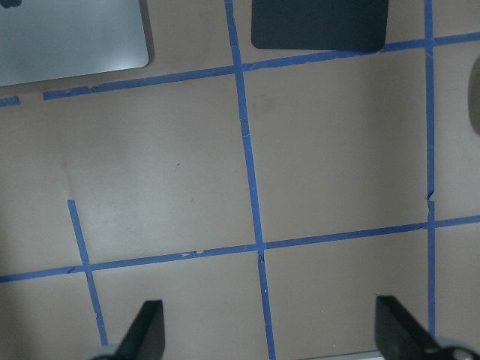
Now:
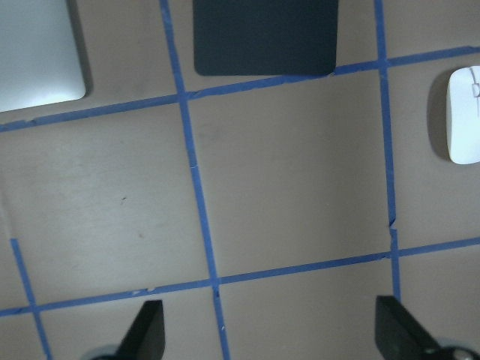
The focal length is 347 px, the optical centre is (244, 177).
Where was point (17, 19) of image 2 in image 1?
out of view
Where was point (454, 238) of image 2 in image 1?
out of view
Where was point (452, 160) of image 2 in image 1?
out of view
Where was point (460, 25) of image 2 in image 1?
out of view
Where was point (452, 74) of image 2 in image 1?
out of view
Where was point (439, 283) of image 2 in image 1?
out of view
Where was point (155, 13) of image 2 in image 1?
out of view
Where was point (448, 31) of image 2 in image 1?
out of view
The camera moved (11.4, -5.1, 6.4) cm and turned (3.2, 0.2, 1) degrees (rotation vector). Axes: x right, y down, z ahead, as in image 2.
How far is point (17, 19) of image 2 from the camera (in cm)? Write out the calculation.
Match in image 1: out of view, so can't triangulate
Depth: about 35.8 cm
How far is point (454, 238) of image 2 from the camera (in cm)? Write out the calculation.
Match in image 1: out of view, so can't triangulate
Depth: about 40.3 cm
